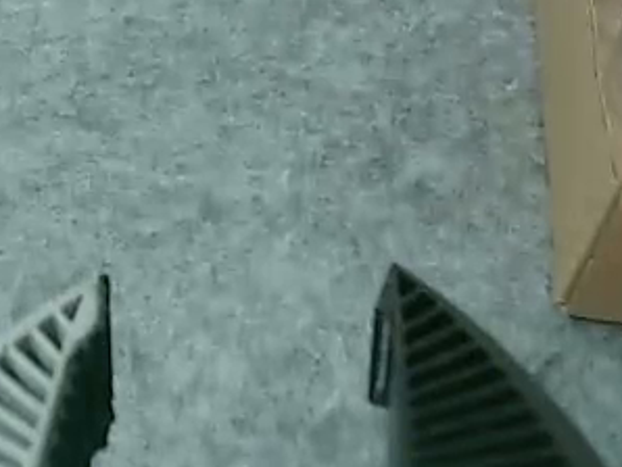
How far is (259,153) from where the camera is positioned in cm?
29.8

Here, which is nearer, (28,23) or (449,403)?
(449,403)

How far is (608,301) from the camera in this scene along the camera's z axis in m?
0.253

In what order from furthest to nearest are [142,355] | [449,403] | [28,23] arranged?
[28,23], [142,355], [449,403]

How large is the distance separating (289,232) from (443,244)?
0.045 metres

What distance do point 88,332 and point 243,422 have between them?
0.434 ft

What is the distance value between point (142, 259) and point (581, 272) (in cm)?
11.9

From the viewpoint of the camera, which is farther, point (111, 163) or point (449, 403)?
point (111, 163)

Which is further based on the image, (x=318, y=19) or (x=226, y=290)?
(x=318, y=19)

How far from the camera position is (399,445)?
0.101 metres

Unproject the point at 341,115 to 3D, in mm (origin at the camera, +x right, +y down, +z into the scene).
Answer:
(10, -39, 309)

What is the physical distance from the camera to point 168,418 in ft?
0.796

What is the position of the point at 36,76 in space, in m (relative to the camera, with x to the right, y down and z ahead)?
(-0.095, -0.054, 0.316)

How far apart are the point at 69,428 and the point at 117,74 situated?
0.755ft

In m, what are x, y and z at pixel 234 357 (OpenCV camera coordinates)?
(-0.020, 0.033, 0.254)

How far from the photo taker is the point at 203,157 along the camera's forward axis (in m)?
0.296

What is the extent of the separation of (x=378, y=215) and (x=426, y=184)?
2.0cm

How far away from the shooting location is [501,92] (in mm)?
318

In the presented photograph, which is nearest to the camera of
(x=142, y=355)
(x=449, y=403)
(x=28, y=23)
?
(x=449, y=403)

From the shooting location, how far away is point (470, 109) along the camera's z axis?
0.313m

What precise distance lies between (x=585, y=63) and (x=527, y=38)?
0.227 feet

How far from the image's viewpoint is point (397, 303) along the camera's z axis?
0.126 metres

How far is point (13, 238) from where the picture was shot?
275mm
